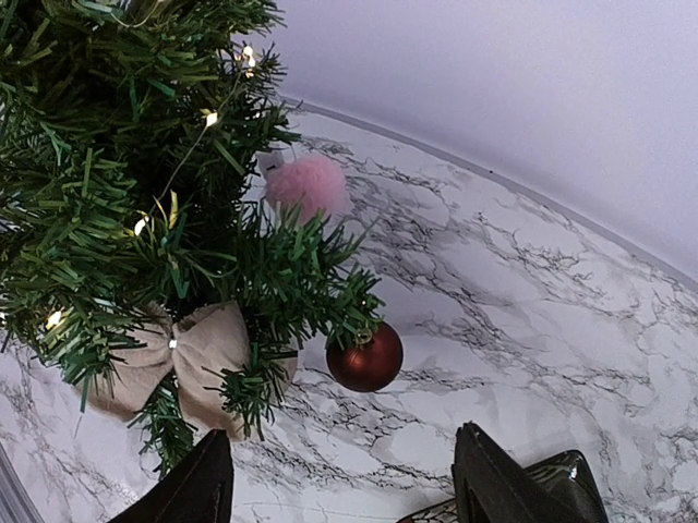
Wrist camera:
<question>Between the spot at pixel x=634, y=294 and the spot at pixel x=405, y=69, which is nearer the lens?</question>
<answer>spot at pixel x=634, y=294</answer>
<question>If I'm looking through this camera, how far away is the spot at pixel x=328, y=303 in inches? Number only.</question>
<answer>7.1</answer>
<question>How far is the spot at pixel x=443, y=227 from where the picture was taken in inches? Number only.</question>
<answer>18.0</answer>
